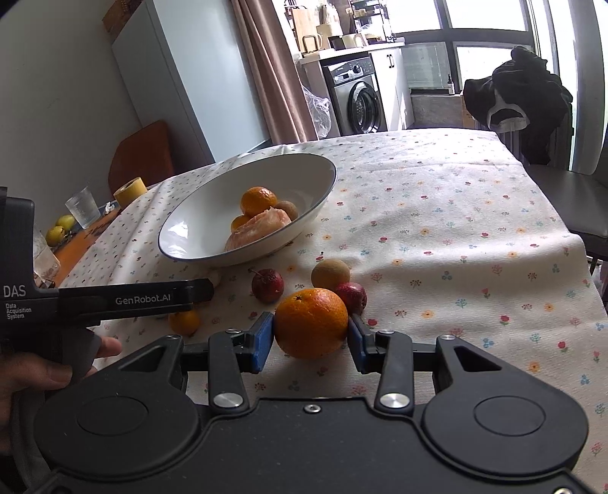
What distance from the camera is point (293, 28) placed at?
125.9 centimetres

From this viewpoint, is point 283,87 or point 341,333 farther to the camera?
point 283,87

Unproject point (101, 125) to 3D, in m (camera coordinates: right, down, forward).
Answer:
(-1.030, -0.613, 0.998)

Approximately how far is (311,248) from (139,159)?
3.854ft

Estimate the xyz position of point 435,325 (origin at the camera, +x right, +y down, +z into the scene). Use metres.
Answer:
(0.075, 0.046, 0.157)

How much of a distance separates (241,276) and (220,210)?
13.5 cm

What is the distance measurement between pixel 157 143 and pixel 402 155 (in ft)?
3.481

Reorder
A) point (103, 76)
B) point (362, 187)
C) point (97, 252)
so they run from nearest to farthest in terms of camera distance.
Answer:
point (362, 187)
point (97, 252)
point (103, 76)

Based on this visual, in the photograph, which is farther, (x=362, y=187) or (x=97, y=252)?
(x=97, y=252)

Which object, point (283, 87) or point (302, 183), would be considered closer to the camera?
point (302, 183)

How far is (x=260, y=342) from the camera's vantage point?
0.103 metres

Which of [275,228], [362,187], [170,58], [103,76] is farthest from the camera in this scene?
[103,76]

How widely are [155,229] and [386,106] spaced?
6.745ft

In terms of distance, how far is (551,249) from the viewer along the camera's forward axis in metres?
0.155

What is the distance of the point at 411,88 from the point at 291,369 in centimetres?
286.1

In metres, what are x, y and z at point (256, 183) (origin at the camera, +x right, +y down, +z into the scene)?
(-0.072, -0.087, 0.358)

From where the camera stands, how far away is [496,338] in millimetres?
136

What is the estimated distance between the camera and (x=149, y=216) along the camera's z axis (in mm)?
420

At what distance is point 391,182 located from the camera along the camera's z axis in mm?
306

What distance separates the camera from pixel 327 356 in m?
0.162

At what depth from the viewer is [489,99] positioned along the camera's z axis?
78.7 cm

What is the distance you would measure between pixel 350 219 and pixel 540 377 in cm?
21.1

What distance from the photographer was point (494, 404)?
0.155ft
